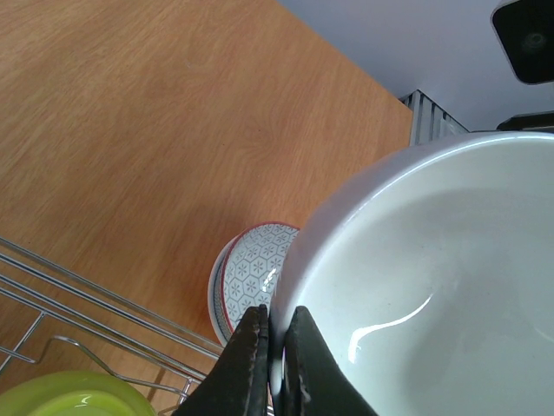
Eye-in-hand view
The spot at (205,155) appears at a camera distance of 35.0 cm.
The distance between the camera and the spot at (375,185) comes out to 8.2 cm.
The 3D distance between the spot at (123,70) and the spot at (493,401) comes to 38.1 cm.
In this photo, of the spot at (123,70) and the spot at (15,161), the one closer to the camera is the spot at (15,161).
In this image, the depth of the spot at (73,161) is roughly 28.4 cm.
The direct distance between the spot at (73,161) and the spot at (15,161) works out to 4.0 cm.
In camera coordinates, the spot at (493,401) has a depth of 13.7 cm.
